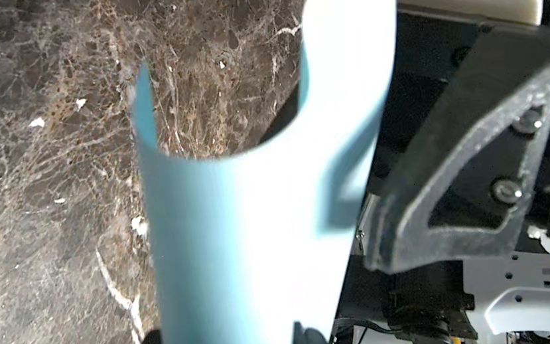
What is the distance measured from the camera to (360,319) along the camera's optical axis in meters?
0.488

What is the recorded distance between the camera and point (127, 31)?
26.8 cm

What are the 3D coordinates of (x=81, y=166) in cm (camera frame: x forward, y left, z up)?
(24.1, 10.7, 0.4)

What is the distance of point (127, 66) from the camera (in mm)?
270

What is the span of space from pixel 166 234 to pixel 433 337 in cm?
42.1

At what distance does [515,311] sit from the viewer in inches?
15.60

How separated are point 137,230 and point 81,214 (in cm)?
4.4

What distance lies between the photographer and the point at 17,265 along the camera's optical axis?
0.211 metres

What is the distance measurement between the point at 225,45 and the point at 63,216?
0.643ft

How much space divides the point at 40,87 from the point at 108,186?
6.7cm

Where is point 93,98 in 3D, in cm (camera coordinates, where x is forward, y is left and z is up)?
(24.6, 10.5, 4.0)

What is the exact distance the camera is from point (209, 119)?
345 millimetres

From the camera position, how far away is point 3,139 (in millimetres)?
201

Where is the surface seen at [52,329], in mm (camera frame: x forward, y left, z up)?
(228, 111, -71)

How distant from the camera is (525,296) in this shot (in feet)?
1.307

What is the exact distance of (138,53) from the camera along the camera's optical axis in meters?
0.277
